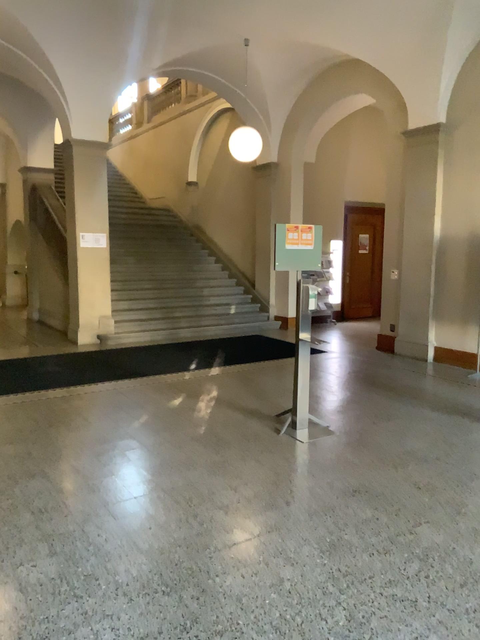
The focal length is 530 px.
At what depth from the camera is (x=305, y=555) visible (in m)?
2.78

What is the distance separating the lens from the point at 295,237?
4574 mm

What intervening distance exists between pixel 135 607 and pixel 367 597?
106 cm

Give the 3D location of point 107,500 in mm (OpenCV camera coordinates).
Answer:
(-821, 1168, 3336)

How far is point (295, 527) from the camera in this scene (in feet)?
10.0

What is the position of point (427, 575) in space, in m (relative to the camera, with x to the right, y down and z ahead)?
(0.93, 1.29, 2.63)

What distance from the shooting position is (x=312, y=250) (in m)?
4.66

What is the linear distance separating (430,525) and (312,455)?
117 cm

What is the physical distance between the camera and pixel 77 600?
2.39 m

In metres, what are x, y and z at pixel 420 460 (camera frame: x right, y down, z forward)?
(1.37, 1.11, 4.05)

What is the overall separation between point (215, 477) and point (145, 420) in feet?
4.63

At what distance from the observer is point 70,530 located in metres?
2.98

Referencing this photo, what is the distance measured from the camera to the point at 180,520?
311 centimetres

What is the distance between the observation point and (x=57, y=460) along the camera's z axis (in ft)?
12.9

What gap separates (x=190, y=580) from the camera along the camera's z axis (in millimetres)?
2555
